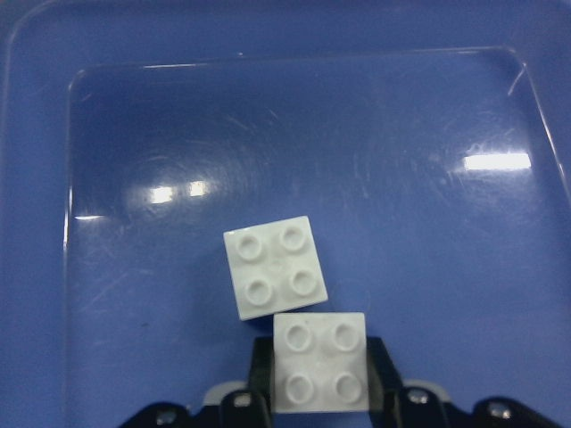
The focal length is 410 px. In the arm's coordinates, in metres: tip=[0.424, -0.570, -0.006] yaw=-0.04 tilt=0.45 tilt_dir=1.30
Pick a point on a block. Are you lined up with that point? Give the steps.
Block: at (277, 274)
Where the gripper would land: (317, 363)
Gap right in the picture ≈ -0.017 m
Gap up in the picture ≈ 0.030 m
Picture right, in the arm's axes = (cos(yaw), sin(yaw)) = (cos(-0.04), sin(-0.04)) = (0.999, -0.040)
Picture up, in the arm's axes = (-sin(yaw), cos(yaw)) = (0.040, 0.999)
Move = gap right × picture right + gap up × picture up = -0.017 × (0.999, -0.040) + 0.030 × (0.040, 0.999) = (-0.016, 0.031) m
Target = tip + move = (0.424, -0.570) + (-0.016, 0.031) = (0.408, -0.539) m
Distance to move = √((-0.016)² + 0.031²) = 0.035 m
Lined up (within 0.02 m)? 0.035 ≥ 0.02, so no
